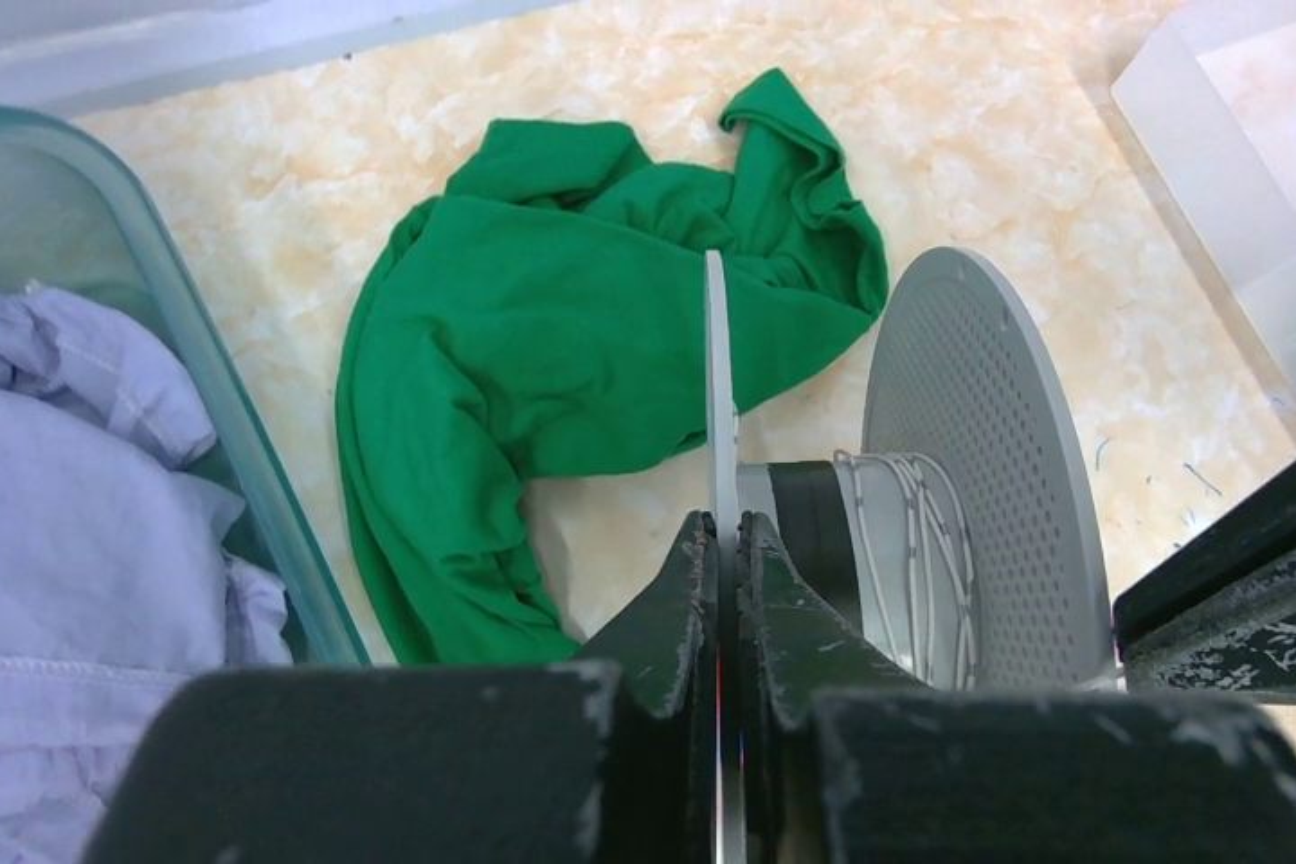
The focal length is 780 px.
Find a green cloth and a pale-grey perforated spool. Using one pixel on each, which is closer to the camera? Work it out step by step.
Green cloth: at (521, 373), depth: about 33.1 cm
Pale-grey perforated spool: at (965, 396), depth: about 18.7 cm
Comparison: 18.7 < 33.1
Closer: pale-grey perforated spool
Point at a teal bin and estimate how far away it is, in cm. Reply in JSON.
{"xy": [60, 225], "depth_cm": 34.0}
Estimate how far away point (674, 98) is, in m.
0.43
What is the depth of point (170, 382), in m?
0.33
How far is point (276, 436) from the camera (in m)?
0.37
